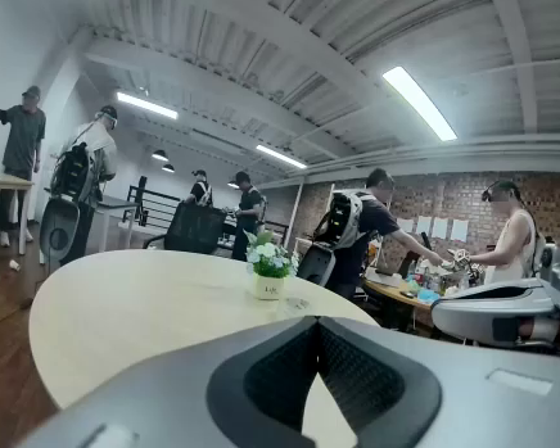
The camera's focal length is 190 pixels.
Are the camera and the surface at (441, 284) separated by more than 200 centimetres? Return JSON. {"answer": false}
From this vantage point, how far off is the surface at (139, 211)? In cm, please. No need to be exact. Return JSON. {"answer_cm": 452}
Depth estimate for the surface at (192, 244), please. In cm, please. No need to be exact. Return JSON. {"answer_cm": 166}
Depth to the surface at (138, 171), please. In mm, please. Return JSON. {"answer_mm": 4522}
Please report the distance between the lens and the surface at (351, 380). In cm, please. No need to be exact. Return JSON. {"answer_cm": 7}
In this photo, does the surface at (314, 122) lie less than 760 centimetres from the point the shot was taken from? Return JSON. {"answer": true}
